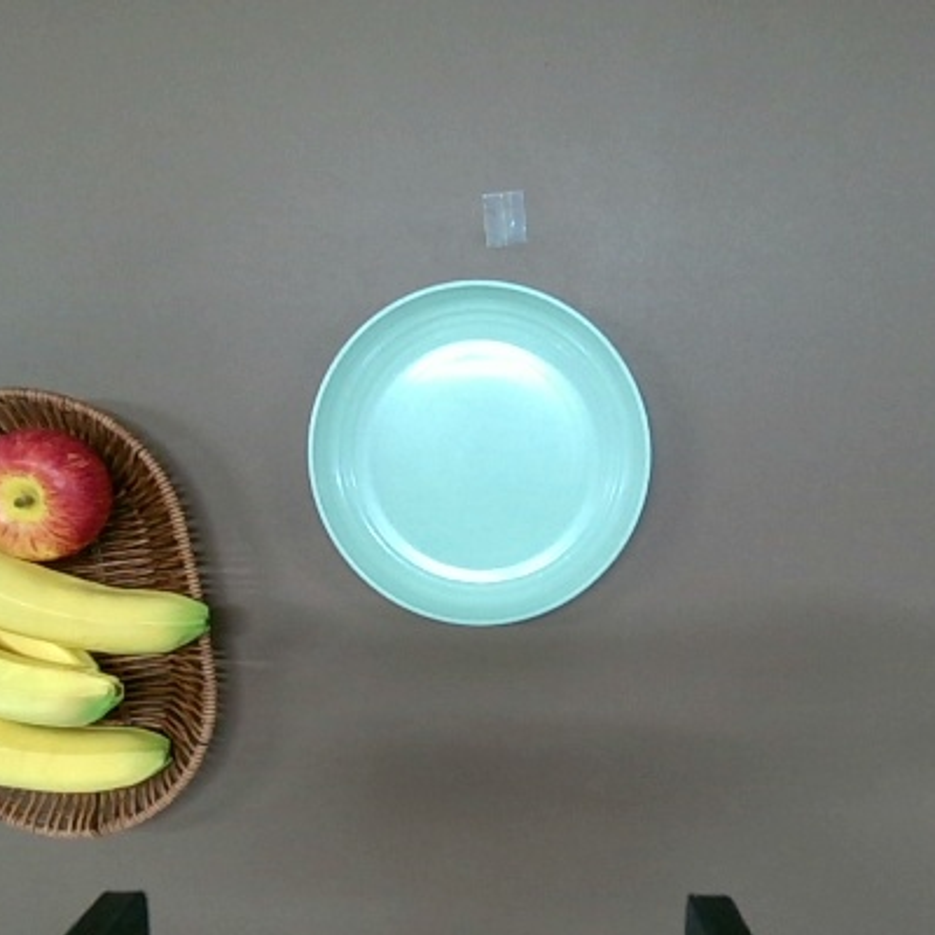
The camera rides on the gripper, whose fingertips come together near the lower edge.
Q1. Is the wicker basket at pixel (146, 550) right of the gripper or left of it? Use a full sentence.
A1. Compared with the jaws, the wicker basket at pixel (146, 550) is off to the left.

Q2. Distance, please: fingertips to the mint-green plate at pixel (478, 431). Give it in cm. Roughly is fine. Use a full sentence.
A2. The mint-green plate at pixel (478, 431) is located 40 centimeters from the end effector's fingertips.

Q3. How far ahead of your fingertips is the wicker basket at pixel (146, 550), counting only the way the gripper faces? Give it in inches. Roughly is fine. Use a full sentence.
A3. The gripper's remaining advance to be level with the wicker basket at pixel (146, 550) is 16 inches.

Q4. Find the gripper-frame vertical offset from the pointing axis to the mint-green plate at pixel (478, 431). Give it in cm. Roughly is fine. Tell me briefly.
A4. Go 11 centimeters up.

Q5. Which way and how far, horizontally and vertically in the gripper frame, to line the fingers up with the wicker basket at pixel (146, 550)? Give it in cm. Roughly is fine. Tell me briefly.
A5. It's 20 centimeters left and 4 centimeters up.

